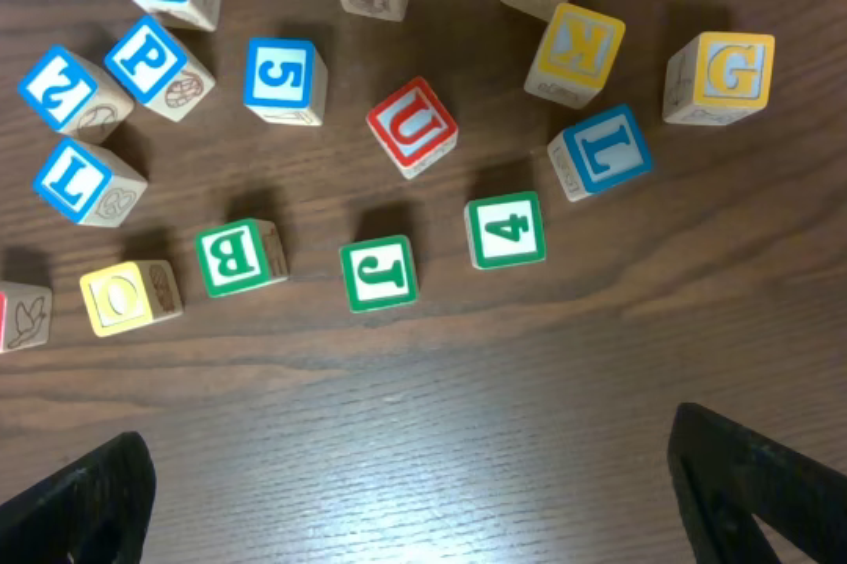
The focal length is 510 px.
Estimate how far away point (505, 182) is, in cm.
24.8
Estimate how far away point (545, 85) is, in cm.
22.8
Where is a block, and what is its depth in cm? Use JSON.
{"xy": [719, 77], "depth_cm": 20.9}
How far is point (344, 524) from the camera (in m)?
0.26
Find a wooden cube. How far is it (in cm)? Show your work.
Location: (582, 38)
Edge pixels: (540, 44), (610, 70)
Size in pixels = √((610 − 540)² + (70 − 44)²) = 75 px
Physical size ≈ 3.2 cm
Distance = focal length × physical size ÷ size in pixels = 510 × 3.2 ÷ 75 = 21.8 cm
